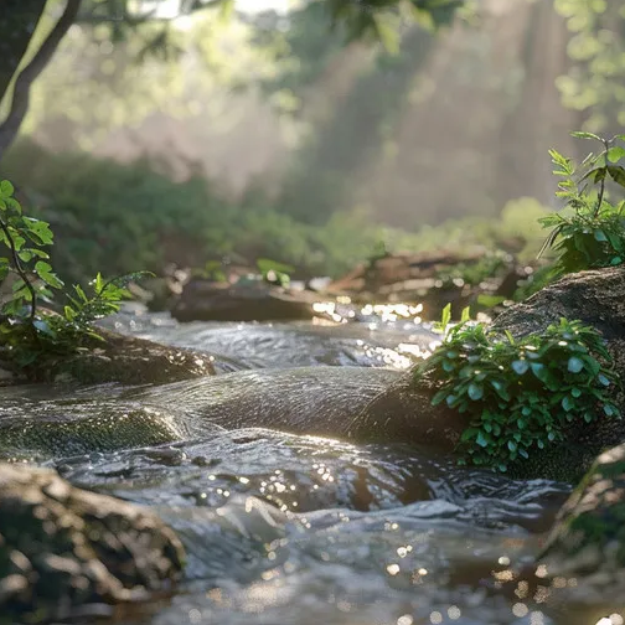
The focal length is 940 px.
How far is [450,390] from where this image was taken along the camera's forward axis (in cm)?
551

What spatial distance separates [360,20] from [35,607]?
9.65 meters

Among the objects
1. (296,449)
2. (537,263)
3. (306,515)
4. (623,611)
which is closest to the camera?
(623,611)

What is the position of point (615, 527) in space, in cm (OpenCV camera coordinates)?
(115, 81, 359)

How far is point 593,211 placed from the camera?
6914mm

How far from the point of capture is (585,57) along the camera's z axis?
3814 cm

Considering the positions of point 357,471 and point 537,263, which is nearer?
point 357,471

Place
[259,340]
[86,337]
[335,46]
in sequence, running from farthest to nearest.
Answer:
1. [335,46]
2. [259,340]
3. [86,337]

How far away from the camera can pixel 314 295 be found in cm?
1319

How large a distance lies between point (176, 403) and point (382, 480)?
2.42 meters

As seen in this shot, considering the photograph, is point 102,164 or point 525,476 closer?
point 525,476

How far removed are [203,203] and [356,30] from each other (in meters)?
12.1

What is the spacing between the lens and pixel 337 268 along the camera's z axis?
20.4 metres

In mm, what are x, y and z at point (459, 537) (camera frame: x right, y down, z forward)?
(634, 972, 4076)

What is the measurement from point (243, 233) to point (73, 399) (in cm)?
1477

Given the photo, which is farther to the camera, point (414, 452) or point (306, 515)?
point (414, 452)

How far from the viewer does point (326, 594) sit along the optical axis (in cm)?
335

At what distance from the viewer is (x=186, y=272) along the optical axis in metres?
17.5

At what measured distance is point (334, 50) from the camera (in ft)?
129

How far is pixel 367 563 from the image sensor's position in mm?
3680

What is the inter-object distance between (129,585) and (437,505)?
6.13 ft

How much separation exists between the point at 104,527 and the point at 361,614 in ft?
3.10

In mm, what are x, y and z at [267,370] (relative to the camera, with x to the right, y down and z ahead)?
(-372, 474, 7731)
